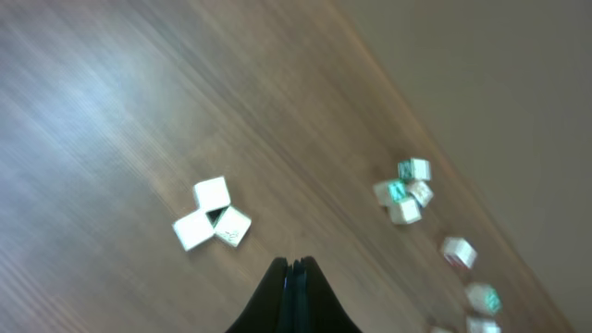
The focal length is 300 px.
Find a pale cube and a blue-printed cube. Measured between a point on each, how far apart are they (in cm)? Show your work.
Pale cube: pixel (459, 252), depth ≈ 44.8 cm
Blue-printed cube: pixel (413, 167), depth ≈ 43.9 cm
Gap across the image ≈ 14.7 cm
Depth gap = 44.8 - 43.9 = 0.9 cm
Straight-line distance = √(gap across the image² + depth gap²) = √(14.7² + 0.9²) = 14.7 cm
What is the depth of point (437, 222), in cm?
47.9
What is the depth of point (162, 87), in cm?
34.0
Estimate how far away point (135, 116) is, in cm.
32.3
